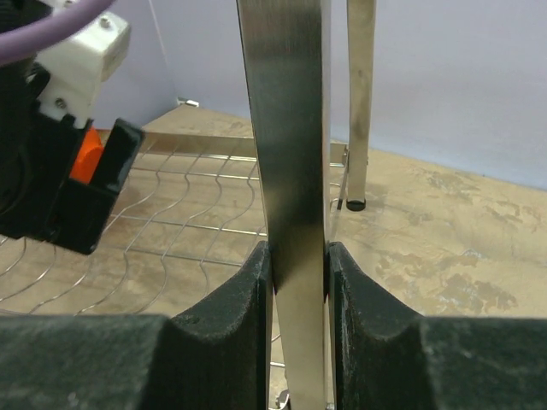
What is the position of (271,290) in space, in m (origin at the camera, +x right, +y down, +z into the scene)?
(0.000, 0.022, 0.096)

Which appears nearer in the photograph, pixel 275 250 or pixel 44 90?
pixel 275 250

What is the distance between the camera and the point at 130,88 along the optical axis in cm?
67.8

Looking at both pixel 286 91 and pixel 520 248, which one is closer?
pixel 286 91

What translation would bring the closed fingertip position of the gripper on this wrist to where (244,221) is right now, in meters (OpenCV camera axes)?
(-0.045, 0.002, 0.289)

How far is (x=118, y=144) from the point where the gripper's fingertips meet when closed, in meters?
0.181

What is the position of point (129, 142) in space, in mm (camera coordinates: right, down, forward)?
(-101, -44, 271)

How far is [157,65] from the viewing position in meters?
0.711

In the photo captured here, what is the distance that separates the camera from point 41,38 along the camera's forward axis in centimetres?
12.7

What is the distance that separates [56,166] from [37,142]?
1.8 centimetres

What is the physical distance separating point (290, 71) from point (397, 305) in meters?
0.059

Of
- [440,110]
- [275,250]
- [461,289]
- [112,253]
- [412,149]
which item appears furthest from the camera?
[412,149]

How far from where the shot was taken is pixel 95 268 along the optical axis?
40.7 centimetres

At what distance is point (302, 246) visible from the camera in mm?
115

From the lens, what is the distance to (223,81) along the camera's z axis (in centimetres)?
66.7

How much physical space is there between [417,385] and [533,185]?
52.4 cm

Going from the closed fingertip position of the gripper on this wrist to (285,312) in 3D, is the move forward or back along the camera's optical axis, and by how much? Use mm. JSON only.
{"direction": "back", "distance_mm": 19}

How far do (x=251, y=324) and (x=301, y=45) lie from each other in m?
0.060

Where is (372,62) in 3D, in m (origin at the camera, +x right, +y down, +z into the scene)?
(0.077, -0.111, 0.285)

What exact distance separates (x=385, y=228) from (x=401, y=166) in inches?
4.90

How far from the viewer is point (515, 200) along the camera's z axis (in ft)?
1.339

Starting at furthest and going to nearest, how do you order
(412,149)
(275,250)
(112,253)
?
(412,149) > (112,253) > (275,250)

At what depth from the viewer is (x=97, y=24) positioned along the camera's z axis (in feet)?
0.761

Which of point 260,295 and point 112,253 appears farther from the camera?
point 112,253

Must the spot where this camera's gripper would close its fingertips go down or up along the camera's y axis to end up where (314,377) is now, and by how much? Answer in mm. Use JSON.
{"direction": "down", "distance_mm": 52}

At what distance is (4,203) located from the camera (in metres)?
0.195

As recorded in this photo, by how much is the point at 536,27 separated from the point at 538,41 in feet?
0.046
